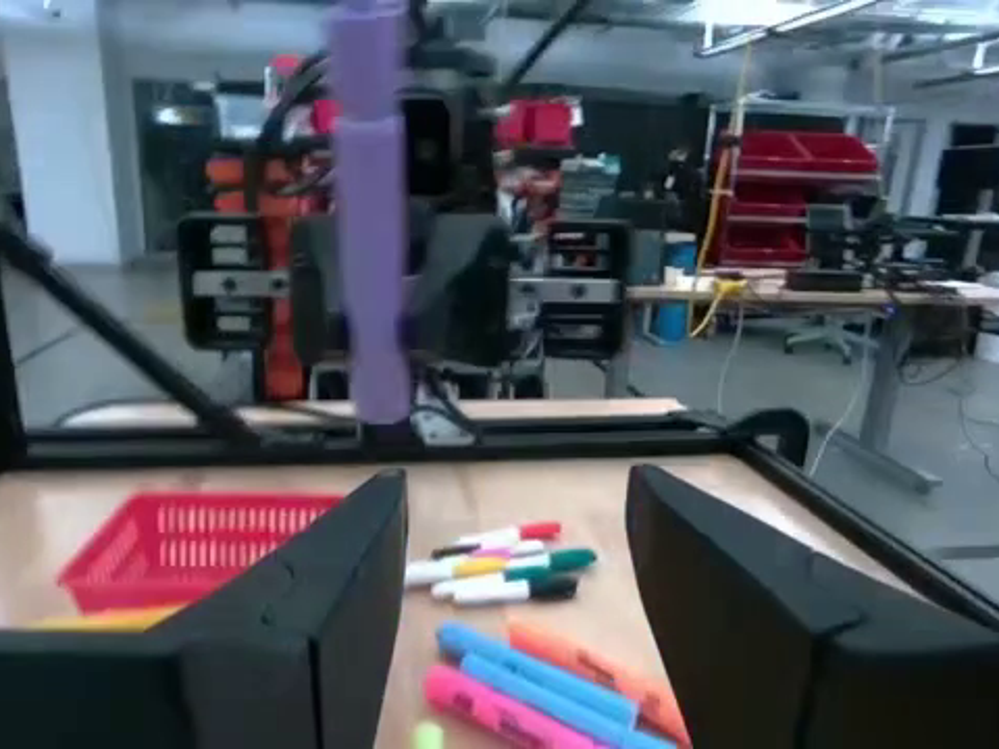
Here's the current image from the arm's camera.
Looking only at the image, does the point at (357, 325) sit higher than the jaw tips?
yes
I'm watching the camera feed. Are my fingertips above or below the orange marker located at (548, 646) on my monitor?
above
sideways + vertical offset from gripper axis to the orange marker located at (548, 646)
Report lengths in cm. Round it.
right 5 cm / down 23 cm
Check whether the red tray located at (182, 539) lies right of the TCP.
no
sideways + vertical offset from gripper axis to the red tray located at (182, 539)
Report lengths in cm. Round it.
left 20 cm / down 21 cm
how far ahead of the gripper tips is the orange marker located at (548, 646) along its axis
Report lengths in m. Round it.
0.22 m
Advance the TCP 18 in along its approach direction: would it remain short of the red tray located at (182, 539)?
no
